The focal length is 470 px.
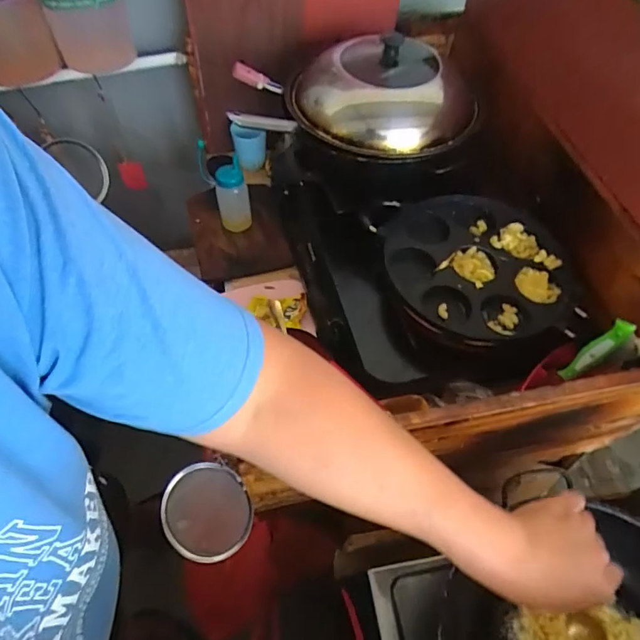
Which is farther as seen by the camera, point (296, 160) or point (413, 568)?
point (296, 160)

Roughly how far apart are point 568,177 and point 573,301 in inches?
7.29

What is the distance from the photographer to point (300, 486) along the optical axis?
35.2 centimetres

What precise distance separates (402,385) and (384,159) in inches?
13.30

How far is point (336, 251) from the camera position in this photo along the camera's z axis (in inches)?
31.53

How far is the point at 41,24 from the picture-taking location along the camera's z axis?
2.873 ft

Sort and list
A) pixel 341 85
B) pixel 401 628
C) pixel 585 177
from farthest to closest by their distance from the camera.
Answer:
pixel 341 85 > pixel 585 177 > pixel 401 628

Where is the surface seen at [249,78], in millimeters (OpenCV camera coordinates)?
(-118, -403, 783)

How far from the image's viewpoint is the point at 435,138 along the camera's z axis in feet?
2.26

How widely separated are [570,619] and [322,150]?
2.258ft

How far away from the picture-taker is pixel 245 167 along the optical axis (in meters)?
1.10

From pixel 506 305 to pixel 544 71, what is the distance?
69.9 cm

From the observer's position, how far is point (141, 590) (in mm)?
1158

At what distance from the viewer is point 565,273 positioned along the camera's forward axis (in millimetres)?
693

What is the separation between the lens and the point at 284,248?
94.5cm

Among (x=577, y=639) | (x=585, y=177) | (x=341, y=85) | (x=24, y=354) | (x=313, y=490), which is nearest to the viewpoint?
(x=24, y=354)

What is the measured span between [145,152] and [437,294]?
33.91 inches

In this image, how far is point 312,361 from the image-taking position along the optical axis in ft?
1.14

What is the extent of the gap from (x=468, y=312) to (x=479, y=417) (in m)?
0.21

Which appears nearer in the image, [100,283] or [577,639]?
[100,283]

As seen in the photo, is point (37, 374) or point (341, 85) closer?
point (37, 374)

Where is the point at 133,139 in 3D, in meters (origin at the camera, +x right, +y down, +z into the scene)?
(-0.451, -0.437, 1.138)

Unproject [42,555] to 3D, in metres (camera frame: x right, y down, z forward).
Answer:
(-0.166, 0.141, 0.281)
